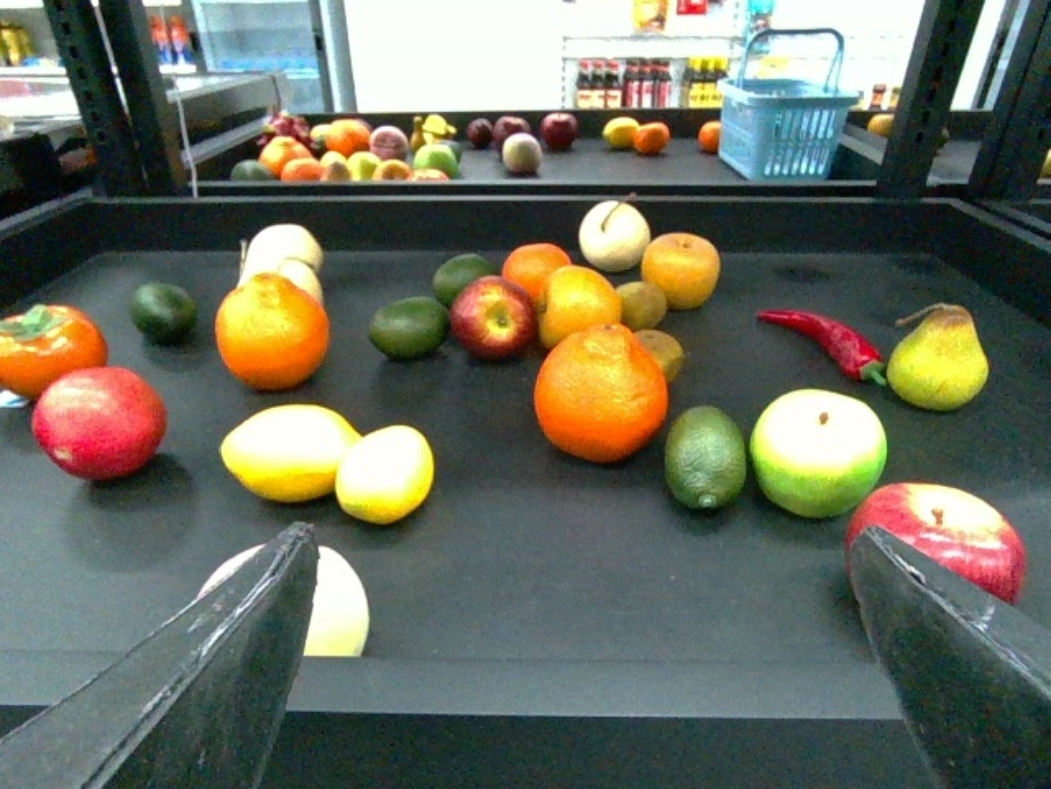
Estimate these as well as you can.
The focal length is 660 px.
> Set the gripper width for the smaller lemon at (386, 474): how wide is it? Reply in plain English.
Around 6.7 centimetres, I'd say.
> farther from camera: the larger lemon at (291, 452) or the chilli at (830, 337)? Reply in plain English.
The more distant is the chilli.
